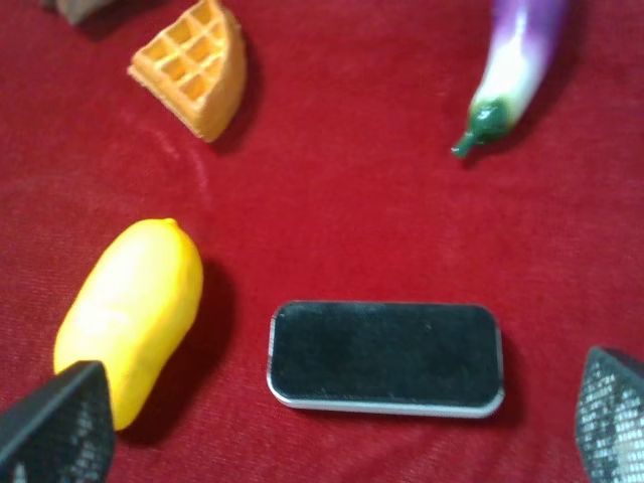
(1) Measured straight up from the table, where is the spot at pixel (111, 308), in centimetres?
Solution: Its height is 5.6 cm.
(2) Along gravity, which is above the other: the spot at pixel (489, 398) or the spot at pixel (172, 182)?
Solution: It's the spot at pixel (489, 398).
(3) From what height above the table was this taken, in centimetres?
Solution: It's 36.2 cm up.
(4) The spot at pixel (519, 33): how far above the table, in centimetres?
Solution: Its height is 3.6 cm.
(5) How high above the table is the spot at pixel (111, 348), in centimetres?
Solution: Its height is 5.3 cm.
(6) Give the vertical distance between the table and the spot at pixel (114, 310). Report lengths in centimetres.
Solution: It's 5.6 cm up.
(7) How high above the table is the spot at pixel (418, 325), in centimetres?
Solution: It's 3.3 cm up.
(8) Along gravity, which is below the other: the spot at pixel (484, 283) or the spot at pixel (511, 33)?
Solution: The spot at pixel (484, 283) is lower.
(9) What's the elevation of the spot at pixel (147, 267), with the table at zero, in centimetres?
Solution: It's 5.3 cm up.
